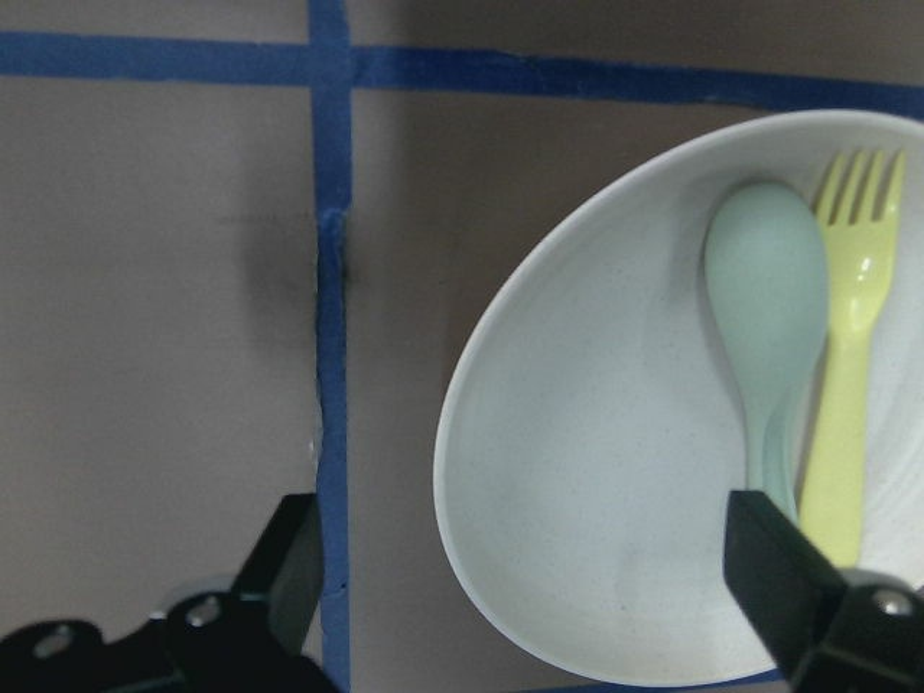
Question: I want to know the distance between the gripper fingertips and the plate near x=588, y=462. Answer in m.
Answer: 0.076 m

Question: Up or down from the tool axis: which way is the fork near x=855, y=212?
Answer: Up

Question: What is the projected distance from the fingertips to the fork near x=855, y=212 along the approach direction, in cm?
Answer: 5.2 cm

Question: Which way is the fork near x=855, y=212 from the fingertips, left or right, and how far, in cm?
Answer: Right: 9.7 cm

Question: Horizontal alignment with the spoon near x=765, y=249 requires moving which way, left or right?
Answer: Right

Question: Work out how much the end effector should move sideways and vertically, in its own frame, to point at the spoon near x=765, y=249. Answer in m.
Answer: Right: 0.069 m, up: 0.058 m

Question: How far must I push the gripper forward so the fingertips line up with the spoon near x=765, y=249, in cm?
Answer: 4.3 cm

